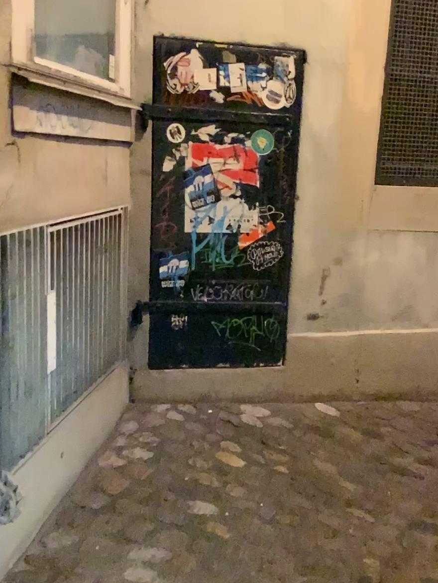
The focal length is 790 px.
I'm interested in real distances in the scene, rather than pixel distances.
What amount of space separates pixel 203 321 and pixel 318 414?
2.02ft

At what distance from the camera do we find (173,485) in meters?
2.55

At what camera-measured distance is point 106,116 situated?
264cm

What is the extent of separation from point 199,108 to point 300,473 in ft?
4.62

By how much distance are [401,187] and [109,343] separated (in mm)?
1412

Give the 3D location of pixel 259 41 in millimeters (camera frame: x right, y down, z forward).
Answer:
(155, -951, 3035)

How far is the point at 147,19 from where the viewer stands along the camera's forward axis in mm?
2917

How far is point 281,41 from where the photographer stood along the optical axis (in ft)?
10.0

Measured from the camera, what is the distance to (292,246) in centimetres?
322

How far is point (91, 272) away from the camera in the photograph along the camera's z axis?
260 centimetres

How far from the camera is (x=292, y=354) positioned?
3.30m

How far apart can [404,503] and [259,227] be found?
123cm

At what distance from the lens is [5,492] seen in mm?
1974

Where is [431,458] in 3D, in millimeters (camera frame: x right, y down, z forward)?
(787, 622, 2872)

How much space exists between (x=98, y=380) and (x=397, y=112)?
1.66 meters

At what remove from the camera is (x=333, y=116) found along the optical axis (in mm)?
3154

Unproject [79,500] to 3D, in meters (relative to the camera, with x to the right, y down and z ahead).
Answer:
(-0.42, 0.63, 2.39)
